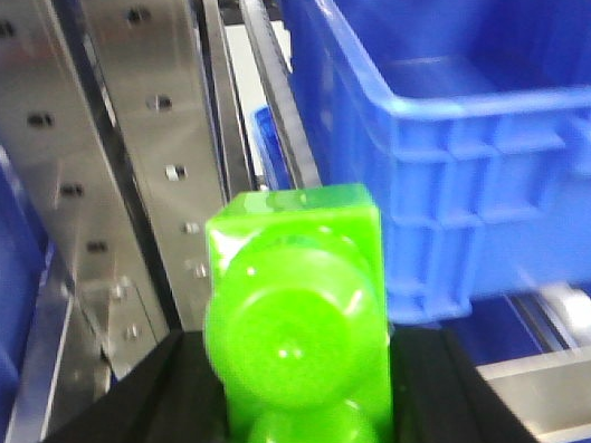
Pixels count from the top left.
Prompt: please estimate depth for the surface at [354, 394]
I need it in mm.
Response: 91 mm or so.

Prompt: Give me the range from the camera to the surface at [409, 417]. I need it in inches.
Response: I'd estimate 3.4 in.

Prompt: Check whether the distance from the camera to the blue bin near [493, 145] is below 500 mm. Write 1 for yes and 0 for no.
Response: 1

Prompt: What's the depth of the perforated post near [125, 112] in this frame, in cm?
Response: Roughly 30.1 cm from the viewpoint.

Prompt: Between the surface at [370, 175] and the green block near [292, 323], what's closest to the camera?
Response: The green block near [292, 323] is closer to the camera.

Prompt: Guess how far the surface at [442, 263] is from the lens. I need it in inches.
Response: 14.1 in from the camera.

